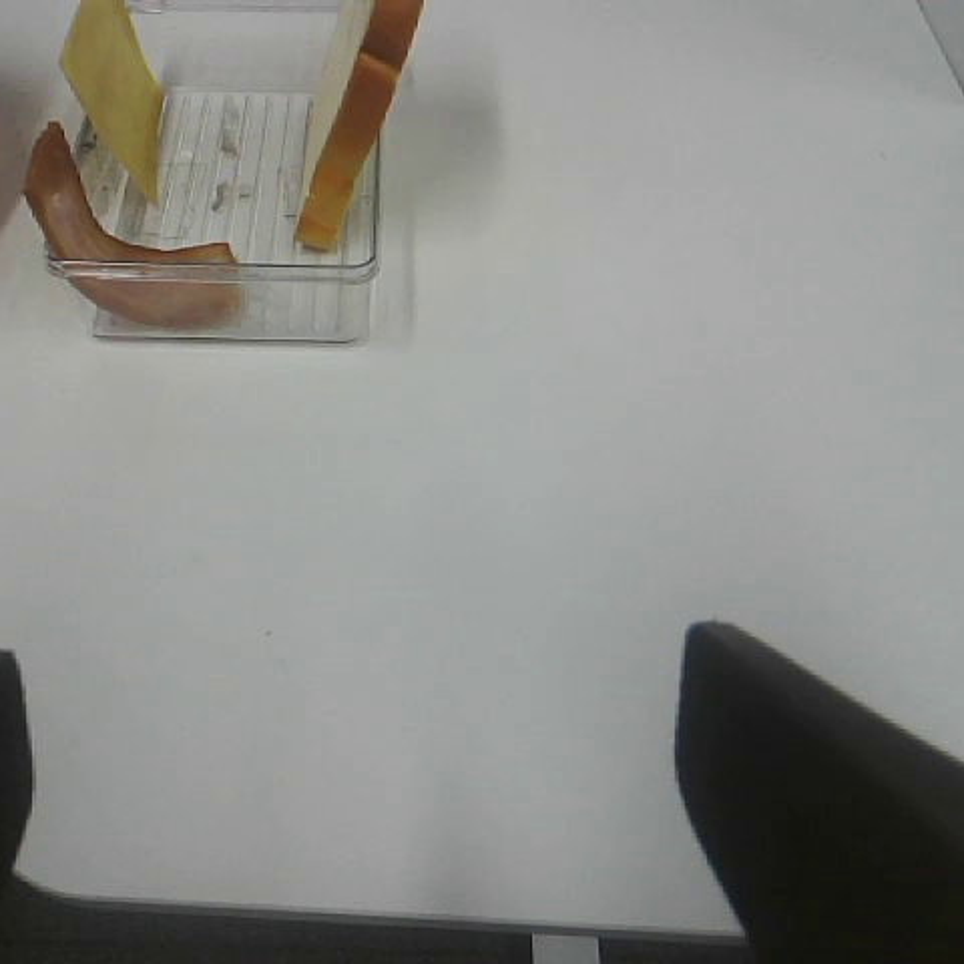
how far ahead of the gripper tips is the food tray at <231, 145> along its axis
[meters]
0.425 meters
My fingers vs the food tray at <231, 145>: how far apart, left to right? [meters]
left 0.044 meters
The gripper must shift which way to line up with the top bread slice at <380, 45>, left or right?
right
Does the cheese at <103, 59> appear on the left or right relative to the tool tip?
left
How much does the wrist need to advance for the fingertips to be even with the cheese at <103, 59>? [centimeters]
38.7 centimeters
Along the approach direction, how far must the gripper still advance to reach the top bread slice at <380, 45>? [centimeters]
30.4 centimeters
